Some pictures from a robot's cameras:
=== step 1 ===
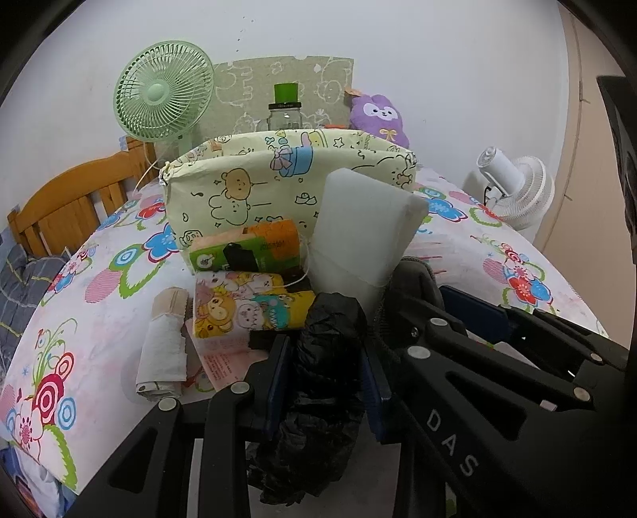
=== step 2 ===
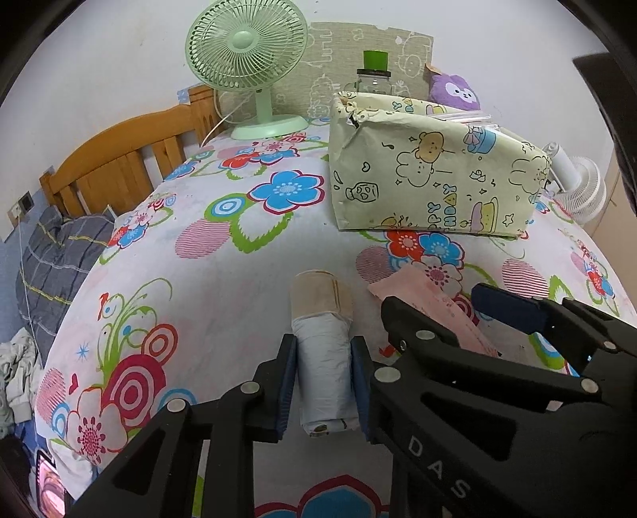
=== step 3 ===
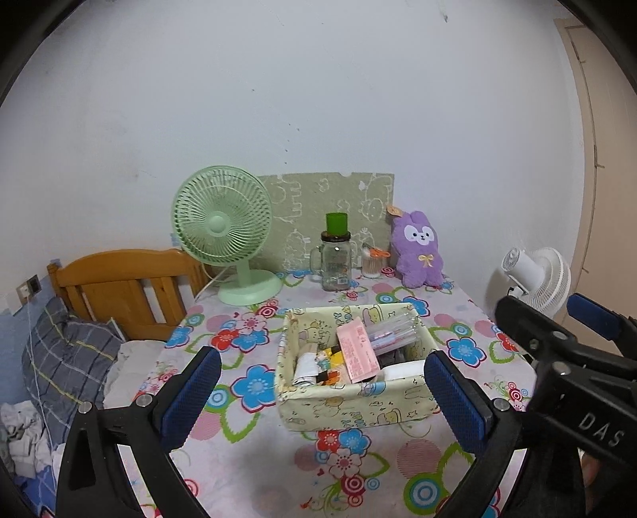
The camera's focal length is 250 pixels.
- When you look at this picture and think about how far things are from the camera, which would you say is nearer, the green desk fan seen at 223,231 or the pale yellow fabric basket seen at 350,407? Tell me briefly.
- Looks like the pale yellow fabric basket.
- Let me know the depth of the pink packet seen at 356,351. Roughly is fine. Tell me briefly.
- The pink packet seen at 356,351 sits about 31 centimetres away.
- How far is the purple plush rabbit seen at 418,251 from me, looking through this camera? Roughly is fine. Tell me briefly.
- Roughly 59 centimetres.
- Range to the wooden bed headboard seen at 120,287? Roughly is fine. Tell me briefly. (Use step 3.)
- Roughly 67 centimetres.
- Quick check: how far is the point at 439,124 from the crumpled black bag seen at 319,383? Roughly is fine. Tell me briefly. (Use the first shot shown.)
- Approximately 80 centimetres.
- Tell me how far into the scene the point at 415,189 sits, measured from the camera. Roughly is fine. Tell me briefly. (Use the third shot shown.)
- 64 centimetres from the camera.
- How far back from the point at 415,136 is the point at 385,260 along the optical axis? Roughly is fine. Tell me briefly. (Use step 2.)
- Estimated 4 centimetres.
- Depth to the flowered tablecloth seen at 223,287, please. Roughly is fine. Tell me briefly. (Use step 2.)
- Its depth is about 16 centimetres.
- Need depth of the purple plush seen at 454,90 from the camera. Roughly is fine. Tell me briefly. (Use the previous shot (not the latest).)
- The camera is 39 centimetres from the purple plush seen at 454,90.
